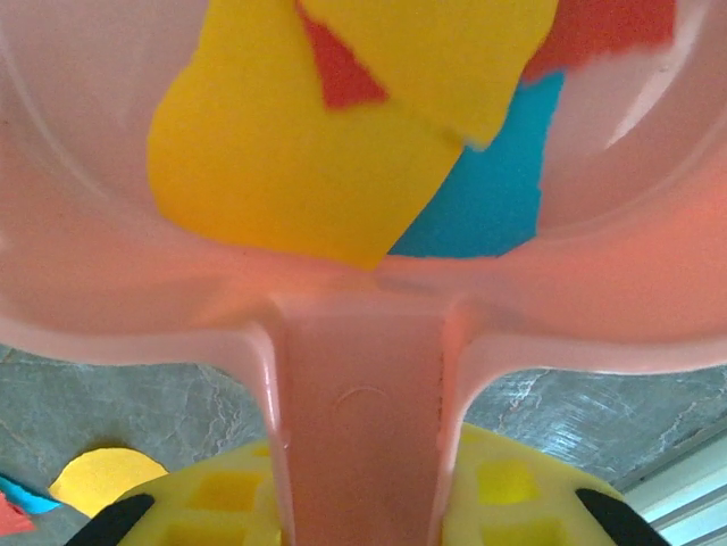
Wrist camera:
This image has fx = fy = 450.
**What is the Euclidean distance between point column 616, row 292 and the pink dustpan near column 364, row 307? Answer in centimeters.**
3.8

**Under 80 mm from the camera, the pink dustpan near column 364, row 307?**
Yes.

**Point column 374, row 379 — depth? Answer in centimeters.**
6.1

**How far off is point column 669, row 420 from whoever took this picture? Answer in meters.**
0.152

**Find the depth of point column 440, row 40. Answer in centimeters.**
6.9

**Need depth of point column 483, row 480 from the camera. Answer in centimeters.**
6.9

